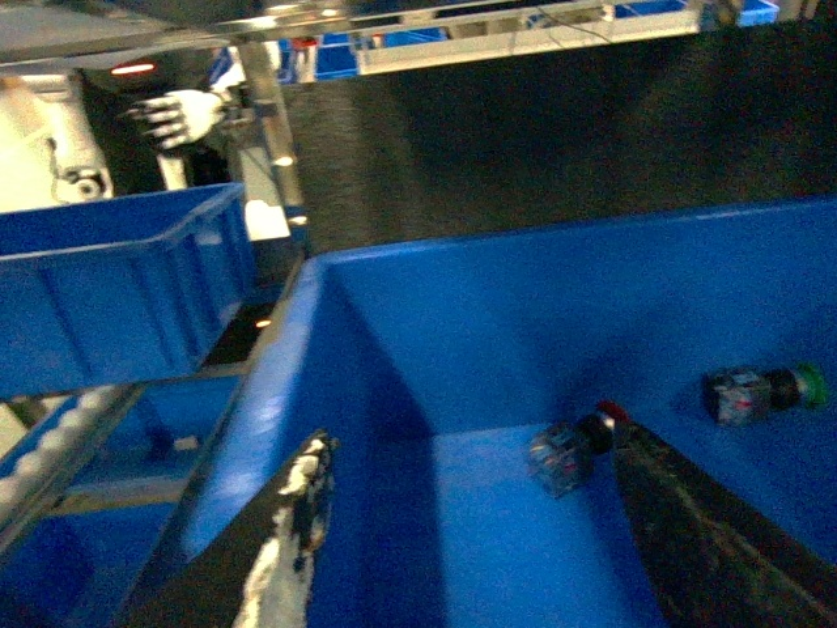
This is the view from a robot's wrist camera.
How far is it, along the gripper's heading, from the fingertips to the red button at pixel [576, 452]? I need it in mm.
192 millimetres
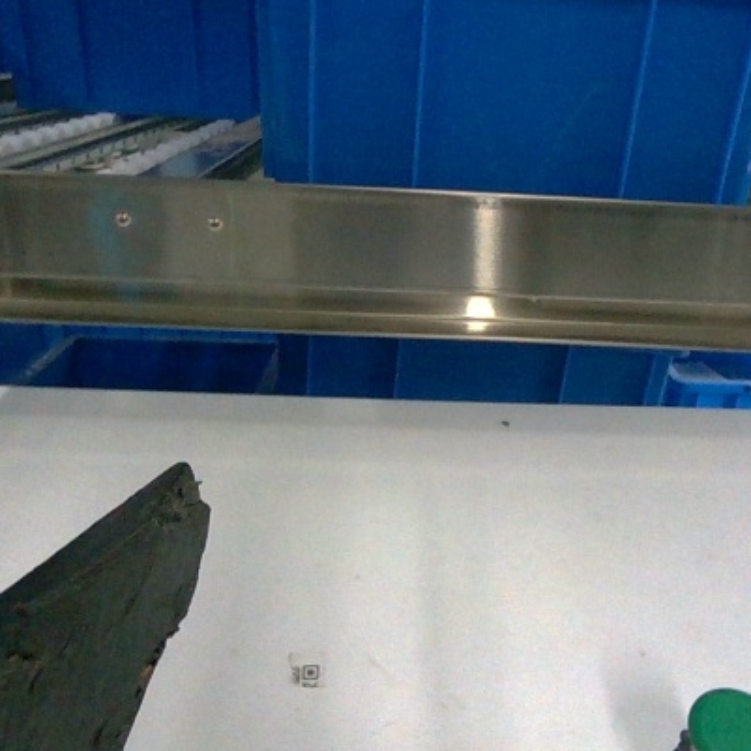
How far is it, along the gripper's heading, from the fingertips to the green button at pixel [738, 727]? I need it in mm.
89 millimetres
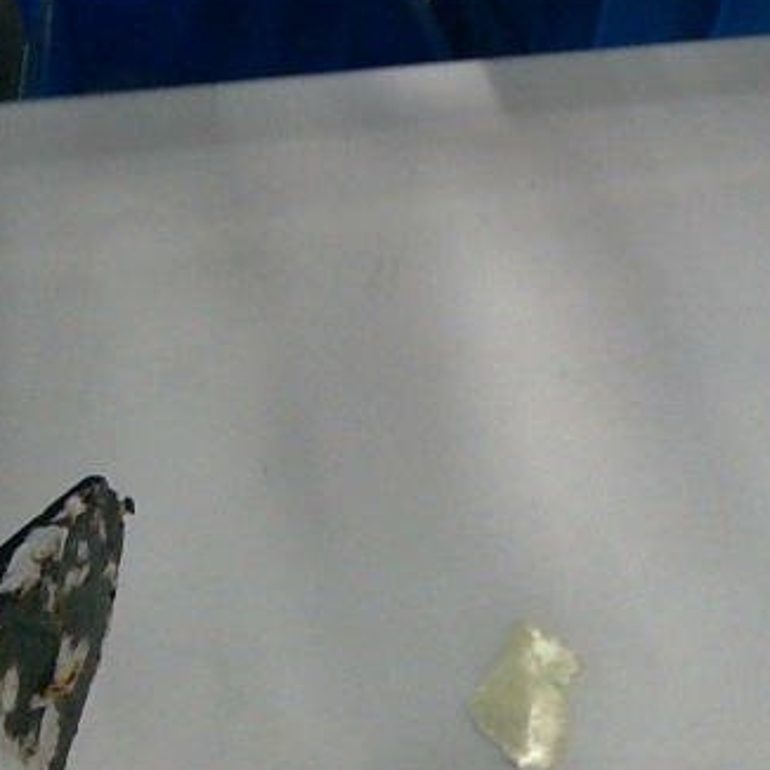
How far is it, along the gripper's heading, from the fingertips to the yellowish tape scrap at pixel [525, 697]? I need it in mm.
80 millimetres
